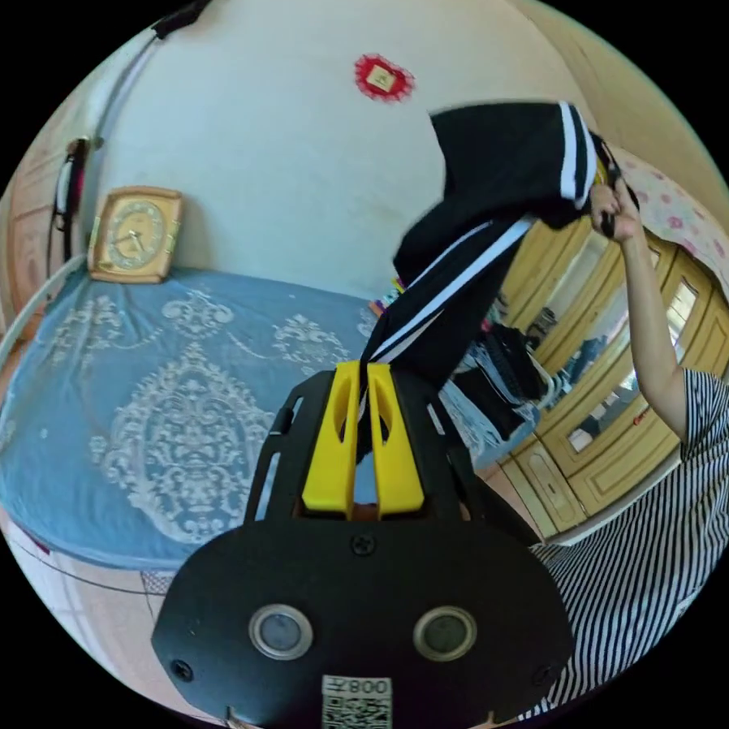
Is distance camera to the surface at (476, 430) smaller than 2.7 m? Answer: yes
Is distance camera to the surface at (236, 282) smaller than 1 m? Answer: no
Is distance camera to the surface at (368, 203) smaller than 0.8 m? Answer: no
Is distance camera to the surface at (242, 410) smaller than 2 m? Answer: yes
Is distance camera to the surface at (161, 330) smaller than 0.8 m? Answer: no
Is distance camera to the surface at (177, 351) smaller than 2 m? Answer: yes
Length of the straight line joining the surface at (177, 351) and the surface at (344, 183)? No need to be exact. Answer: about 1.7 m
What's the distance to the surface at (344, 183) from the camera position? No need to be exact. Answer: about 1.5 m
